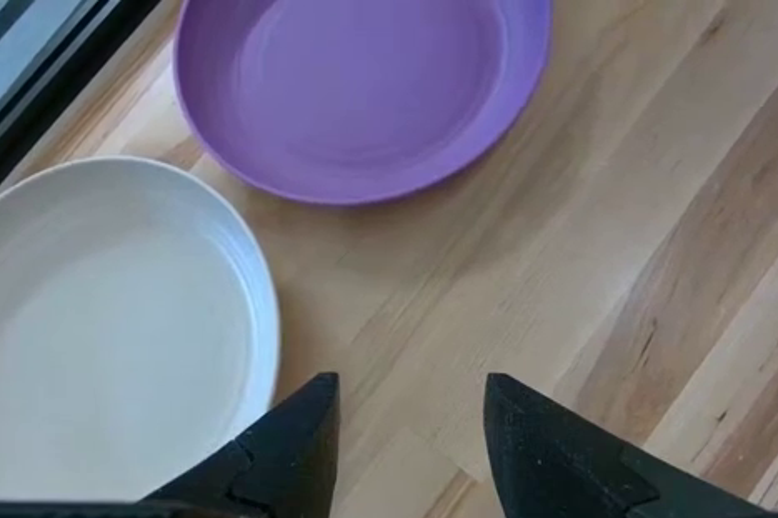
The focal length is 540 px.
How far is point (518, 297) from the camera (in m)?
0.258
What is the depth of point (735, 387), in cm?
23.5
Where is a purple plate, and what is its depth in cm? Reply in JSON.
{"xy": [350, 97], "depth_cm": 29.1}
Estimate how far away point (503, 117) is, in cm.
25.9
